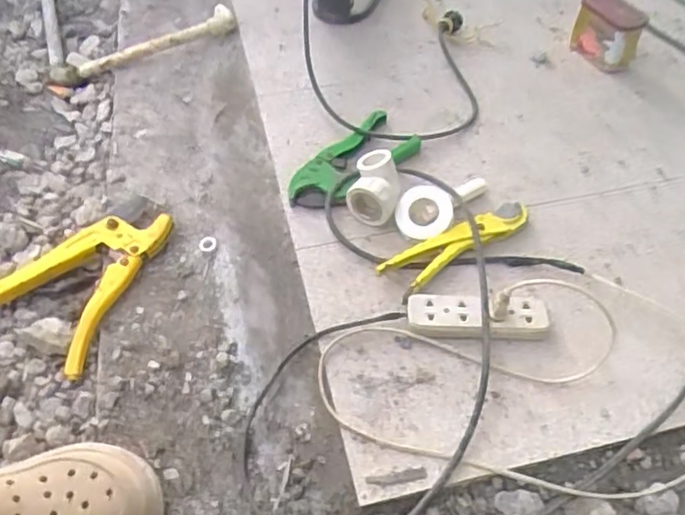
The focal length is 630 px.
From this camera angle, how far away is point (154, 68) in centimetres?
98.7

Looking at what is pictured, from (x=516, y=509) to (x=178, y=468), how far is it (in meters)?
0.323

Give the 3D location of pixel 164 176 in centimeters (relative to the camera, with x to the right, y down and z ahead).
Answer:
(-24.6, -11.3, 86.4)

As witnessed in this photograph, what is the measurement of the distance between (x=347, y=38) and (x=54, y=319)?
1.907ft

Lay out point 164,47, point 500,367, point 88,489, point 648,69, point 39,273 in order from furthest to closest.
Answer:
point 164,47
point 648,69
point 39,273
point 500,367
point 88,489

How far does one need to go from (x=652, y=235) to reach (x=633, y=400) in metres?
0.218

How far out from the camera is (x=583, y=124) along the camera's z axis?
85.4 cm

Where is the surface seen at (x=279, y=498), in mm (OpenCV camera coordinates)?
(-59, 225, 591)

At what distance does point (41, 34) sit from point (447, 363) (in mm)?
924

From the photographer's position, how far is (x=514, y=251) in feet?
2.365

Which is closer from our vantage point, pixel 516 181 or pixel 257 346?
pixel 257 346

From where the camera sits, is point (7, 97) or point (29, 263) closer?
point (29, 263)

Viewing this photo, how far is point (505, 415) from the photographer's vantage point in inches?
24.04

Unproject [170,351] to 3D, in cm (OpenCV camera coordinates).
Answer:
(-19.0, 10.3, 69.1)

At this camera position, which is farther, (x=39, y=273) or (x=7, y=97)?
(x=7, y=97)

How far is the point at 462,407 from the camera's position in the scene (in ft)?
2.026

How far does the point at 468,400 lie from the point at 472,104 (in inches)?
17.51

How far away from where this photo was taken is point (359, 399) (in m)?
0.624

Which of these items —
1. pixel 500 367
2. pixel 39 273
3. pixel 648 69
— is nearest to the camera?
pixel 500 367

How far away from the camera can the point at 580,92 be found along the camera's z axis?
0.895m

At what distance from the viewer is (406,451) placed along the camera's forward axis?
1.946ft

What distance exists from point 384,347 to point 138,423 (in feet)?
0.874

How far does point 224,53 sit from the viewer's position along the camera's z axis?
1.022m
